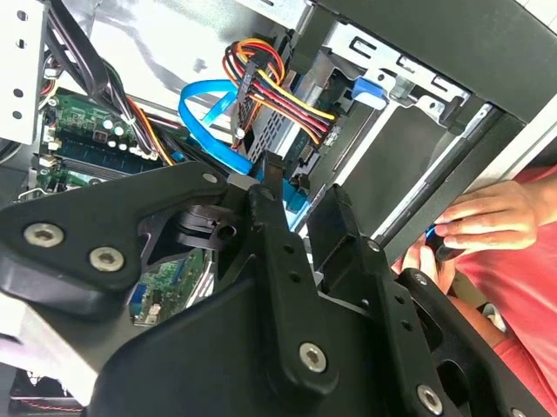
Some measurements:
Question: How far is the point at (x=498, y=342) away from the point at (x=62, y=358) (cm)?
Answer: around 83.0 cm

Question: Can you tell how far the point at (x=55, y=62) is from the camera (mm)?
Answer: around 239 mm

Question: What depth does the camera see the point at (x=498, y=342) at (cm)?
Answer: around 68.8 cm

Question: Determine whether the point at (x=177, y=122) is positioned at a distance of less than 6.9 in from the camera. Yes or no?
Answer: no

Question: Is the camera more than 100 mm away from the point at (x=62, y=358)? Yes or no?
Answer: no

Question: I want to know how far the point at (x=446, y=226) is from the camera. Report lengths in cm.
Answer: around 44.1 cm

